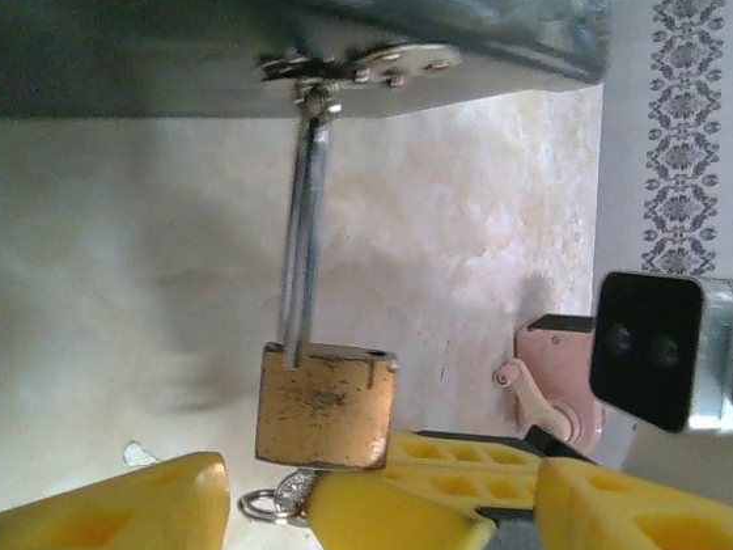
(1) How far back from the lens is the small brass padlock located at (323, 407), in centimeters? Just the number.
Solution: 10.9
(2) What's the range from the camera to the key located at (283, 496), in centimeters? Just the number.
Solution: 11.6
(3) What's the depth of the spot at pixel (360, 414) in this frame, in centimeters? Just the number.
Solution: 11.0
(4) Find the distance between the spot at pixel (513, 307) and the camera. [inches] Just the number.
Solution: 13.6
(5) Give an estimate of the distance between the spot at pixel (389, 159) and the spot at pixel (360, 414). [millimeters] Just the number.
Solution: 135
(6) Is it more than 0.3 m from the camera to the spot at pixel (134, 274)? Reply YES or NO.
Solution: NO.
